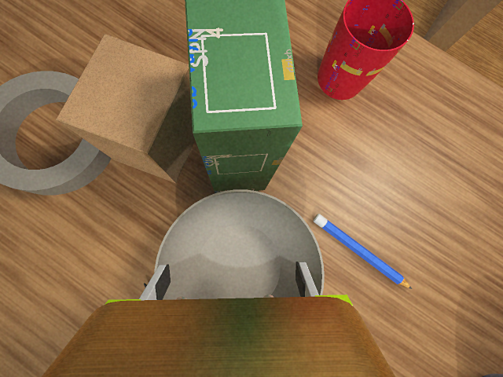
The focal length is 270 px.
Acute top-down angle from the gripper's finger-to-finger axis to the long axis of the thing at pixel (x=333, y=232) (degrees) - 38 deg
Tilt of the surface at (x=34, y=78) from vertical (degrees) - 90 deg
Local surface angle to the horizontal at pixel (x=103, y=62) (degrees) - 0 deg
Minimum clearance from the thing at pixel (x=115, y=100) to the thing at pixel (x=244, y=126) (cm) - 0.8 cm
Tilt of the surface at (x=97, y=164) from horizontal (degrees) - 90 deg
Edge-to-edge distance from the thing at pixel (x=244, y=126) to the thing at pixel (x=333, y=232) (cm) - 5.4 cm
